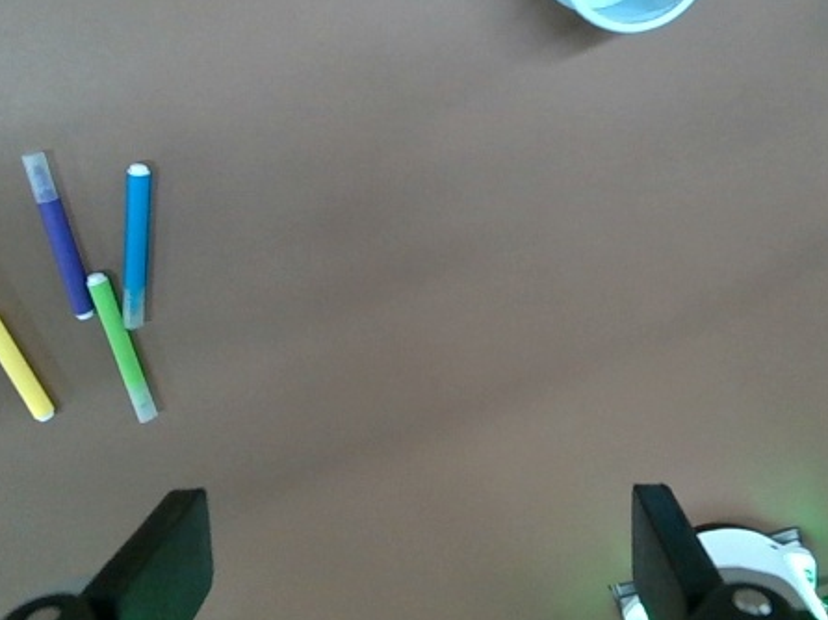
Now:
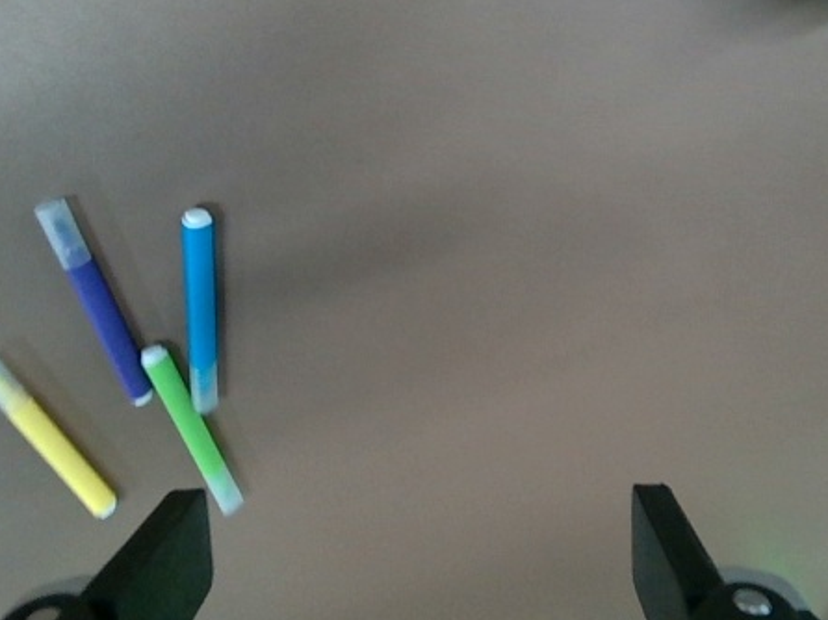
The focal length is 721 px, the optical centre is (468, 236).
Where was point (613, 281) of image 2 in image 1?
[444, 237]
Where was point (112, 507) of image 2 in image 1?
[50, 416]
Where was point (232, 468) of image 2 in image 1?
[150, 383]
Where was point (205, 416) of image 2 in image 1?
[131, 333]
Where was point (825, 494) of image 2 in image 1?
[625, 434]
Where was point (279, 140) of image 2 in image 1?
[202, 116]
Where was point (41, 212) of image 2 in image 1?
[26, 158]
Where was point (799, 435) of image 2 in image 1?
[598, 377]
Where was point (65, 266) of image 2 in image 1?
[38, 200]
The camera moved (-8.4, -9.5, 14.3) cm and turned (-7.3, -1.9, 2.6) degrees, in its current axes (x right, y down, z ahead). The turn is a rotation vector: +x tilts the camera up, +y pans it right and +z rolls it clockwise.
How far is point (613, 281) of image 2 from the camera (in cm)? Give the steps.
Match in image 1: (444, 237)
Lens distortion: small
Without the rotation = (444, 237) rotated by (7.3, 1.9, -2.6) degrees = (466, 145)
Disparity in x = 466 − 613 = -147 px
Pixels from centre = 466 − 468 = -2 px
Depth = (focal length × move right − pixels from centre × move ahead) ÷ disparity = (721 × (-8.4) − (-2) × 14.3) ÷ (-147) = (-6056.4 − (-28.6)) ÷ (-147) = -6027.8 ÷ (-147) = 41.0 cm
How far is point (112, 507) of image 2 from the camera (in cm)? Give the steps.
Match in image 1: (50, 416)
Lens distortion: small
Without the rotation = (50, 416) rotated by (7.3, 1.9, -2.6) degrees = (97, 336)
Disparity in y = 336 − 507 = -171 px
Pixels from centre = 336 − 236 = 100 px
Depth = (focal length × move down − pixels from centre × move ahead) ÷ disparity = (721 × (-9.5) − 100 × 14.3) ÷ (-171) = (-6849.5 − 1430) ÷ (-171) = -8279.5 ÷ (-171) = 48.4 cm
